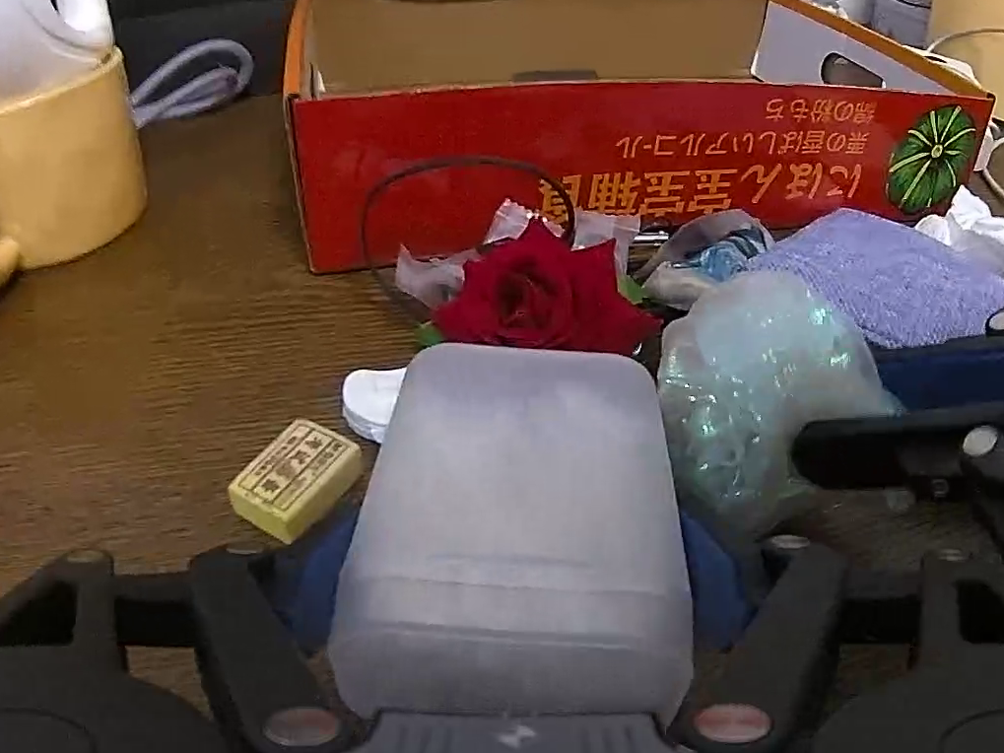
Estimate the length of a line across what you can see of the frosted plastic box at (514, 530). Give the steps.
Real size ≈ 5.7 cm
Endpoints: (355, 531), (680, 529)
Size in pixels = √((680 − 355)² + (531 − 529)²) = 325 px
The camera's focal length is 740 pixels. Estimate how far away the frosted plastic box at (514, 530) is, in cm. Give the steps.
Depth = focal length × real size / size in pixels = 740 × 5.7 / 325 = 13.0 cm
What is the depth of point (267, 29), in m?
0.433
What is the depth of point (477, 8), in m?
0.432
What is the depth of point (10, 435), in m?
0.194
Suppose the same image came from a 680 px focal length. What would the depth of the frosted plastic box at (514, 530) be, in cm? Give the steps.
Depth = focal length × real size / size in pixels = 680 × 5.7 / 325 = 11.9 cm
